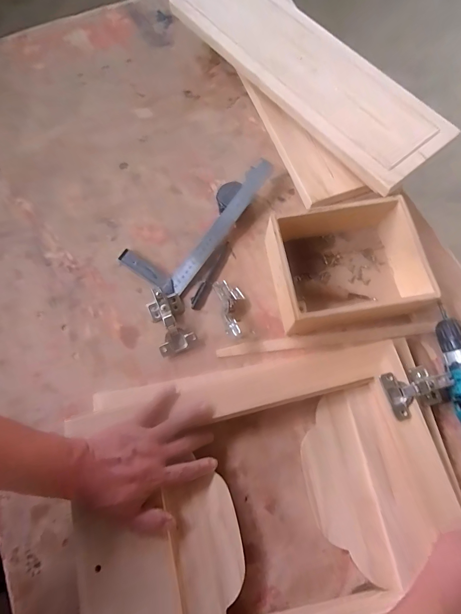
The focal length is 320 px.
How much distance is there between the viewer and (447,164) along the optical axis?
1.401m

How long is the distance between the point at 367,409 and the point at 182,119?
629 millimetres

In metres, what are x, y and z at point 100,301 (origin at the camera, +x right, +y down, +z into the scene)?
(-0.215, -0.009, 0.535)

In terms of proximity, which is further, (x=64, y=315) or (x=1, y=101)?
(x=1, y=101)

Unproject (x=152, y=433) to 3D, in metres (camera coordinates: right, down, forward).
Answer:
(-0.100, 0.162, 0.418)

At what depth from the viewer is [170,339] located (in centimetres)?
50.2

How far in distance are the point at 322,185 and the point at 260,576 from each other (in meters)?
0.586

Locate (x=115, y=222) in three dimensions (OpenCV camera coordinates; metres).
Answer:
(-0.208, -0.153, 0.588)

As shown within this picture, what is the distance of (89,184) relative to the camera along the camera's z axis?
24.23 inches

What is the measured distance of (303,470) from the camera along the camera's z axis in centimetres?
45.7

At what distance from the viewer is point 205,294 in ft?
1.769

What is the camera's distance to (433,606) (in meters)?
0.309

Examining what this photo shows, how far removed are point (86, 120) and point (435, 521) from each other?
89.5 cm

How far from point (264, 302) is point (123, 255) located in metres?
0.253

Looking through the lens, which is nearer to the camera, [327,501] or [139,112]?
[327,501]

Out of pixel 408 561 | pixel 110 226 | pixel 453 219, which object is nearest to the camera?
pixel 408 561

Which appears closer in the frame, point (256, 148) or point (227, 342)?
point (227, 342)

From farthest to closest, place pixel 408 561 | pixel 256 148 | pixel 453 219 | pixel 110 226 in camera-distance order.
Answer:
pixel 453 219 → pixel 256 148 → pixel 110 226 → pixel 408 561

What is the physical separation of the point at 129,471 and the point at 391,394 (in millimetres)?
354

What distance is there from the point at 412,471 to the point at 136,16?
3.473 ft

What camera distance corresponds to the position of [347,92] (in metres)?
0.562

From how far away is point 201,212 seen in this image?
58.8cm

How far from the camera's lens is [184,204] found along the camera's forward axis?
60.4 cm
